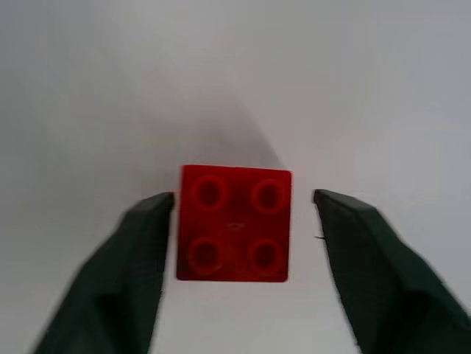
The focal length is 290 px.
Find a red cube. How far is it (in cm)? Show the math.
Location: (235, 222)
Endpoints: (178, 222), (289, 226)
Size in pixels = sqrt((289 - 178)^2 + (226 - 222)^2) = 111 px
Physical size: about 3.4 cm
Distance from the camera = focal length * physical size / size in pixels = 290 * 3.4 / 111 = 8.9 cm
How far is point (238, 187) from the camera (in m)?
0.090
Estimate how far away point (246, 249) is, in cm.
8.9
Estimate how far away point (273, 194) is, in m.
0.091
